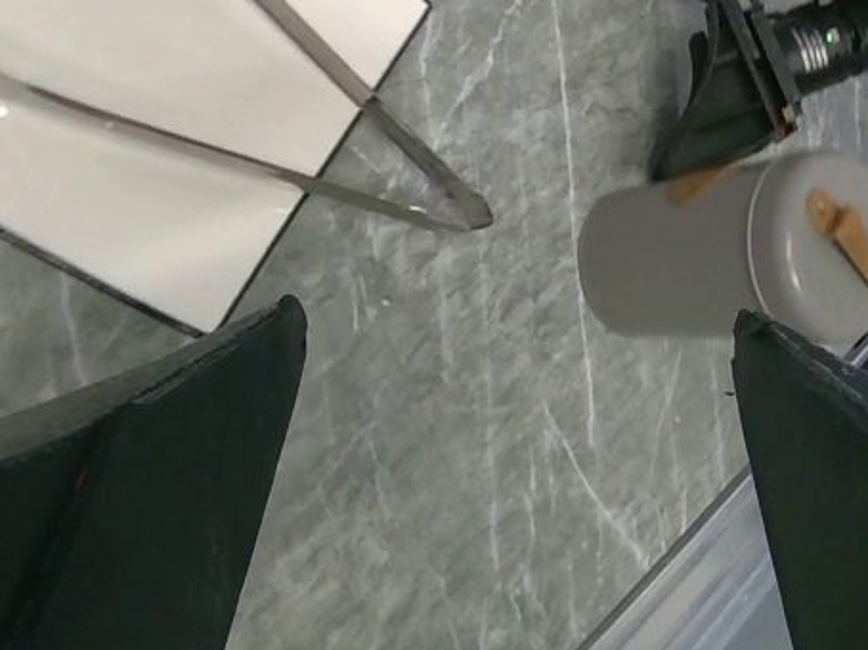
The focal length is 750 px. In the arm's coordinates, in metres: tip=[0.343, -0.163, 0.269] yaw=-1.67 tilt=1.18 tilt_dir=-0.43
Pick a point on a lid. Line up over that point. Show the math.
Lid: pixel (805, 278)
Going straight down, the gripper lands at: (197, 346)
Error right in the picture ≈ 0.244 m
Error up in the picture ≈ 0.037 m
Picture right, in the arm's axes = (cos(yaw), sin(yaw)) = (cos(-1.67), sin(-1.67)) = (-0.099, -0.995)
Picture up, in the arm's axes = (-sin(yaw), cos(yaw)) = (0.995, -0.099)
Move = error right * picture right + error up * picture up = 0.244 * (-0.099, -0.995) + 0.037 * (0.995, -0.099) = (0.013, -0.246) m
Target = tip + move = (0.343, -0.163) + (0.013, -0.246) = (0.356, -0.409) m
Length of the move = sqrt(0.013^2 + (-0.246)^2) = 0.246 m
Lined up already (within 0.02 m)? 0.246 >= 0.02, so no
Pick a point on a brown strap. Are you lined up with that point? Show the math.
Brown strap: pixel (836, 220)
Going straight down, the gripper lands at: (197, 346)
Error right in the picture ≈ 0.266 m
Error up in the picture ≈ 0.070 m
Picture right, in the arm's axes = (cos(yaw), sin(yaw)) = (cos(-1.67), sin(-1.67)) = (-0.099, -0.995)
Picture up, in the arm's axes = (-sin(yaw), cos(yaw)) = (0.995, -0.099)
Move = error right * picture right + error up * picture up = 0.266 * (-0.099, -0.995) + 0.070 * (0.995, -0.099) = (0.043, -0.272) m
Target = tip + move = (0.343, -0.163) + (0.043, -0.272) = (0.386, -0.435) m
Length of the move = sqrt(0.043^2 + (-0.272)^2) = 0.275 m
Lined up (within 0.02 m)? 0.275 >= 0.02, so no
